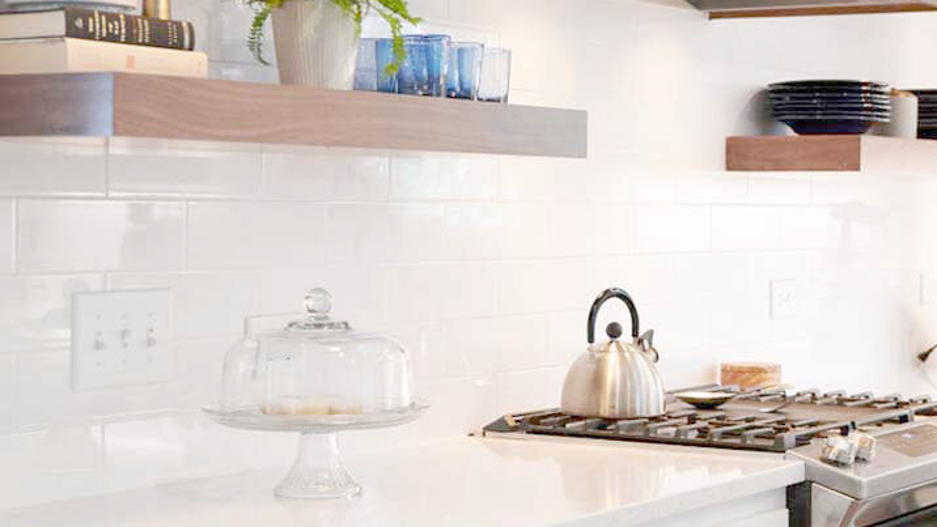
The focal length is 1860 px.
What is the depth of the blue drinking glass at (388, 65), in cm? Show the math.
Edge pixels: (389, 37), (389, 93)
Real size ≈ 8.1 cm
Size in the image = 93 - 37 = 56 px
Distance from the camera = focal length × real size / size in the image = 1860 × 8.1 / 56 = 269.0 cm
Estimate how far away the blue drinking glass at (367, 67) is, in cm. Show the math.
Edge pixels: (365, 37), (365, 91)
Real size ≈ 8.0 cm
Size in the image = 91 - 37 = 54 px
Distance from the camera = focal length × real size / size in the image = 1860 × 8.0 / 54 = 275.6 cm
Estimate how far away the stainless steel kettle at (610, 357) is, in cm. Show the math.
Edge pixels: (612, 288), (612, 420)
Real size ≈ 22.9 cm
Size in the image = 420 - 288 = 132 px
Distance from the camera = focal length × real size / size in the image = 1860 × 22.9 / 132 = 322.7 cm
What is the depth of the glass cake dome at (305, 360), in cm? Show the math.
Edge pixels: (223, 365), (412, 366)
Real size ≈ 24.5 cm
Size in the image = √((412 - 223)² + (366 - 365)²) = 189 px
Distance from the camera = focal length × real size / size in the image = 1860 × 24.5 / 189 = 241.1 cm
